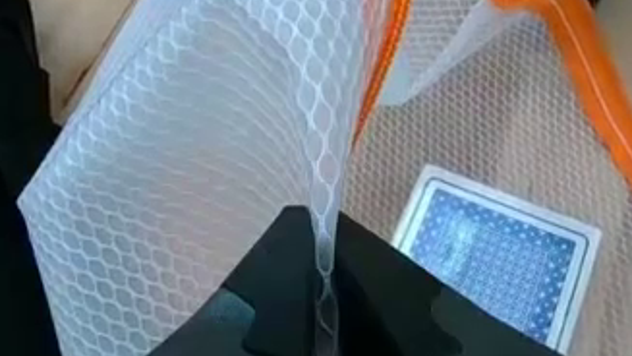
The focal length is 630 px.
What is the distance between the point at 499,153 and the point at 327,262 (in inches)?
7.59

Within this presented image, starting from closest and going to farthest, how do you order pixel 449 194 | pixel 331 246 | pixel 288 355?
pixel 288 355 < pixel 331 246 < pixel 449 194

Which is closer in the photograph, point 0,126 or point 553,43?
point 0,126

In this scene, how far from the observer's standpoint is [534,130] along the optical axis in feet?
0.886

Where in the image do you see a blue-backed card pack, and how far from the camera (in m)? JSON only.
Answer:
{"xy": [499, 254], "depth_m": 0.247}

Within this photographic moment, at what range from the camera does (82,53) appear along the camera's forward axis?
0.966ft

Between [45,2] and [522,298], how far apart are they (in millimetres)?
263

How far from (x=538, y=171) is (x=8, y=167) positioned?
0.204 meters

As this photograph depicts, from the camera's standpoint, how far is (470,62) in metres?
0.285

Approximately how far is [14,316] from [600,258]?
210mm

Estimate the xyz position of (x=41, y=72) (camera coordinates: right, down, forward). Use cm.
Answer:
(-11.8, -4.5, 25.7)

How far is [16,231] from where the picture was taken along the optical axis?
0.687 feet

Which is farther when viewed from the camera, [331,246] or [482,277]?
[482,277]

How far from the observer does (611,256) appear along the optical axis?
0.811ft

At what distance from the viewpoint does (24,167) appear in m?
0.215

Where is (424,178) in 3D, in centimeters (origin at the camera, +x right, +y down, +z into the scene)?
(4.3, 0.0, 26.1)

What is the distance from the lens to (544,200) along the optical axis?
10.12 inches

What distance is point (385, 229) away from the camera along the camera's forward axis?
0.252 metres
